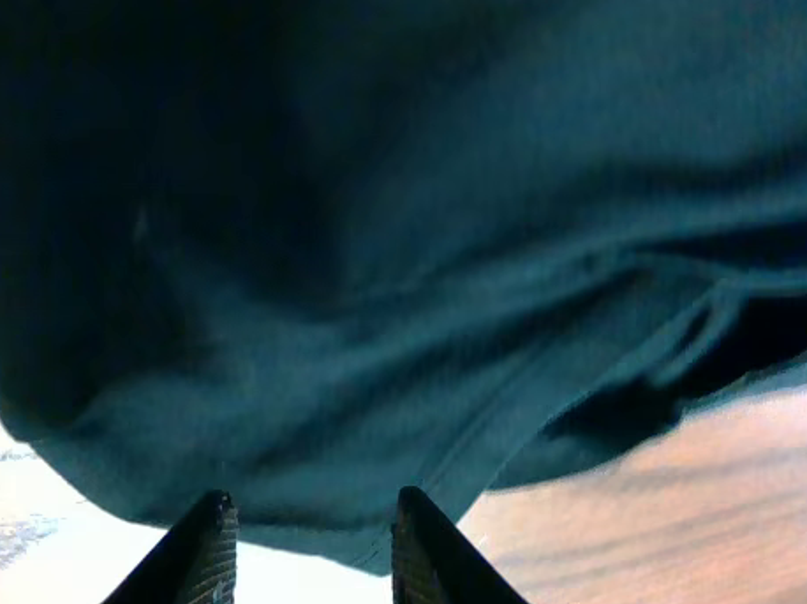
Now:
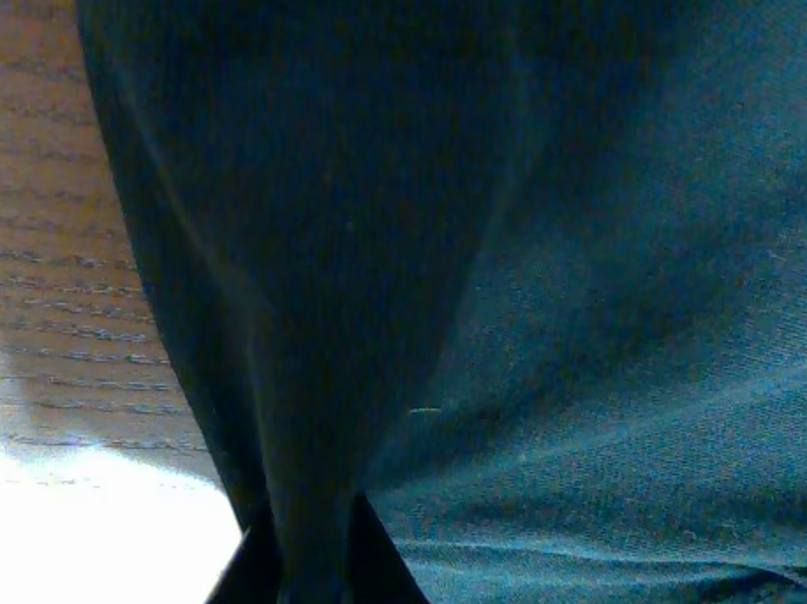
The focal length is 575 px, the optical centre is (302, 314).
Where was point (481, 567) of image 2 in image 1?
[385, 336]
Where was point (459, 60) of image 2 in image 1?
out of view
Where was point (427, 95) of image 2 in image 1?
out of view
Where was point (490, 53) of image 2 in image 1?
out of view
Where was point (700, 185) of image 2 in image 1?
out of view
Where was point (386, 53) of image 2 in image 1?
out of view
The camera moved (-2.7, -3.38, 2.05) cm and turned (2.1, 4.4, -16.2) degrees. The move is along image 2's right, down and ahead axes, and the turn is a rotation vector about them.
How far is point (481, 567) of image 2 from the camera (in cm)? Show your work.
Same point in image 1: (385, 336)
Lens distortion: small
Without the rotation = (385, 336) rotated by (-2.1, -4.4, 16.2) degrees = (329, 373)
Shift in y = 373 − 567 = -194 px
Pixels from centre = 373 − 314 = 59 px
Depth = (focal length × move down − pixels from centre × move ahead) ÷ shift = (575 × (-3.38) − 59 × 2.05) ÷ (-194) = (-1943.5 − 120.95) ÷ (-194) = -2064.45 ÷ (-194) = 10.6 cm
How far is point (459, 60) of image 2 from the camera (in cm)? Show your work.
Same point in image 1: out of view, so can't triangulate
Depth ≈ 6.2 cm
